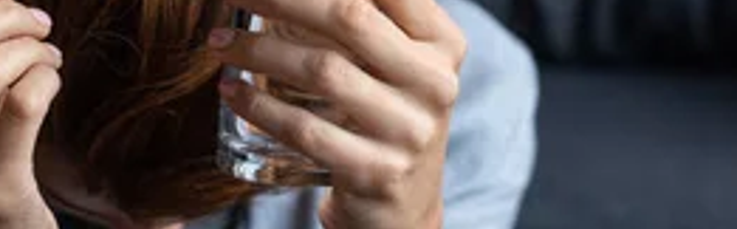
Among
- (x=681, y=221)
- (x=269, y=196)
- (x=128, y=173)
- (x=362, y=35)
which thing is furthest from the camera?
(x=681, y=221)

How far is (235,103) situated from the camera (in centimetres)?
73

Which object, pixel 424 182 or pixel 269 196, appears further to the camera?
pixel 269 196

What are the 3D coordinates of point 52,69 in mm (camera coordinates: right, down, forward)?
(-140, -20, 732)

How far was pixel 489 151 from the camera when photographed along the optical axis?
1103 millimetres

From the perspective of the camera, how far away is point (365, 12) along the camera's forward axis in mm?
705

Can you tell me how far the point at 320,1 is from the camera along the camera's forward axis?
70 cm

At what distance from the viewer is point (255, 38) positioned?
713mm

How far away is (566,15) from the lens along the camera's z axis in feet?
5.64

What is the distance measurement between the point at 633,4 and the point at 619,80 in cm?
8

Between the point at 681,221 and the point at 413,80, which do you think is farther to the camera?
the point at 681,221

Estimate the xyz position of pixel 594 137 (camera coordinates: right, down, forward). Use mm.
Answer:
(196, 20, 1482)

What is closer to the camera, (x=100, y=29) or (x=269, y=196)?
(x=100, y=29)

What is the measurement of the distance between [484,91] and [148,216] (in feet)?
1.06

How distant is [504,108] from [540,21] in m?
0.62

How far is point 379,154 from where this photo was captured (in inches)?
29.9

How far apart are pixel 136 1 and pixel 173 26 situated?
2cm

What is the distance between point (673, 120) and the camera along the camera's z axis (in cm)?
155

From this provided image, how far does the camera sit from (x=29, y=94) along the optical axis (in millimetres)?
717

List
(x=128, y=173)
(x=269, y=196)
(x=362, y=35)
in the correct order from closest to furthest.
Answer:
1. (x=362, y=35)
2. (x=128, y=173)
3. (x=269, y=196)

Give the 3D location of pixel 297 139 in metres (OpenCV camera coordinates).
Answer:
(-0.03, 0.01, 0.73)

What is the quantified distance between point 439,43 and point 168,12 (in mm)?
126

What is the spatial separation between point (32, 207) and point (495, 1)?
0.98 m
